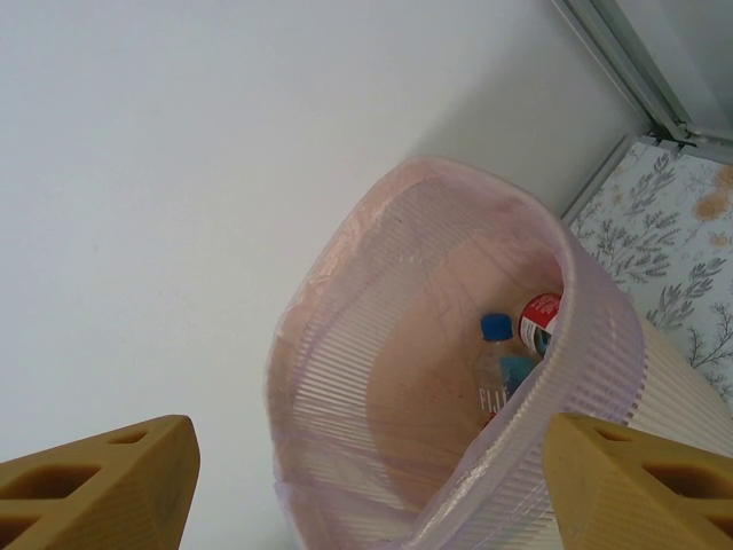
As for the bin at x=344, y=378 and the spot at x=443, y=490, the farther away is the bin at x=344, y=378.
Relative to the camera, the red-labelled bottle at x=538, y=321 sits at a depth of 41.5 cm.
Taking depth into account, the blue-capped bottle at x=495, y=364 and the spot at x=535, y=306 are 7.1 cm apart.
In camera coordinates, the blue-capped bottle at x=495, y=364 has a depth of 45.1 cm.
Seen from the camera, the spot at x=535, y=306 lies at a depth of 43.0 cm.
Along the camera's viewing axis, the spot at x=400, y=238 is 40.8 cm out.
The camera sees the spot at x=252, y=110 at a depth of 44.9 cm.
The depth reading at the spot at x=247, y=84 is 43.8 cm.
